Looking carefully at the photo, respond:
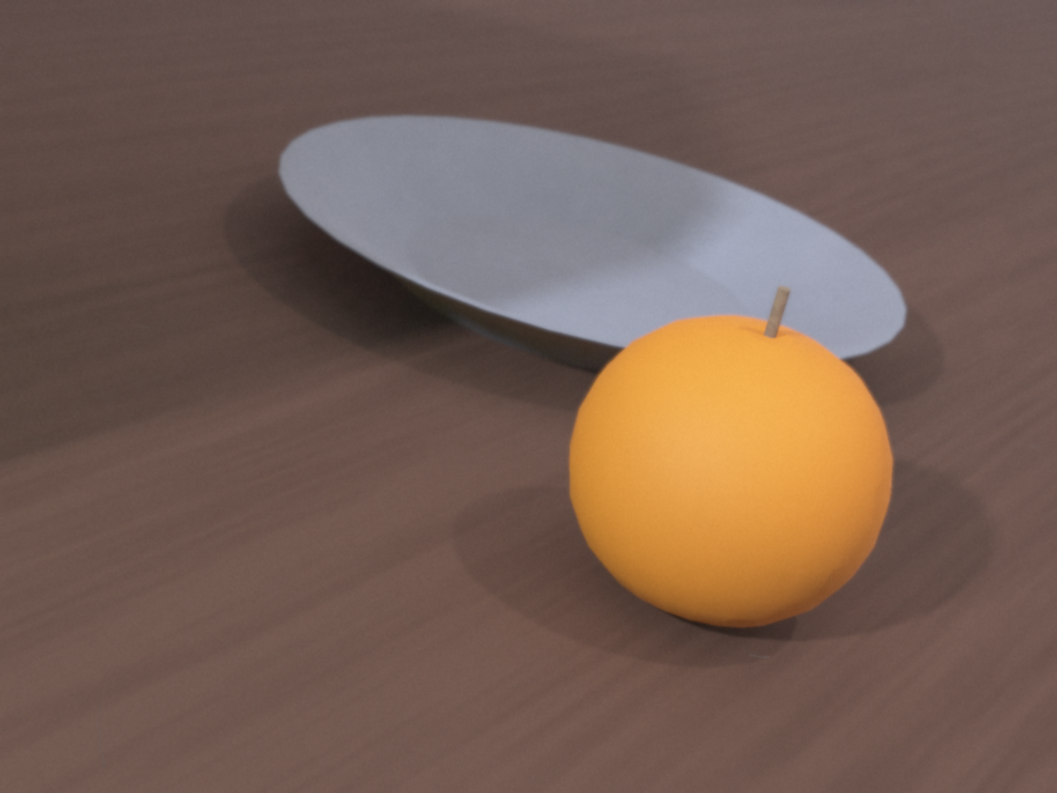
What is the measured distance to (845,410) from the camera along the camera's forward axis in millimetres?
338

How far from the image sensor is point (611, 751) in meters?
0.313

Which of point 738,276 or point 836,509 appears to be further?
point 738,276

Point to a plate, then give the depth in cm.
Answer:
(577, 237), 55.9 cm

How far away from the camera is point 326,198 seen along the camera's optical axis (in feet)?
1.635

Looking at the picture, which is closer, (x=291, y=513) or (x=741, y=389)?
(x=741, y=389)

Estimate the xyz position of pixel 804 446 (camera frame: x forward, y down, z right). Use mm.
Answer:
(330, 9, 51)

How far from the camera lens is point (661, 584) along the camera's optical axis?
1.118ft

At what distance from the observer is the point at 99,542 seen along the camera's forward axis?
0.337 metres

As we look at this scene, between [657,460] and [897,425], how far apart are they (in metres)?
0.173

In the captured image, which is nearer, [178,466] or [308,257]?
[178,466]

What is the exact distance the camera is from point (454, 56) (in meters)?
0.757

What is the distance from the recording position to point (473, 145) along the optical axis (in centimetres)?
57.7

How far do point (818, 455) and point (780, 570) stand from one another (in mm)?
23

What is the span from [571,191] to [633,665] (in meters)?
0.267

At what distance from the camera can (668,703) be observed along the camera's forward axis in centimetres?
33.1

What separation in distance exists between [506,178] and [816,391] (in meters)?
0.256

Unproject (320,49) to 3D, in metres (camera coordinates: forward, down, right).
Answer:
(0.715, -0.140, -0.084)
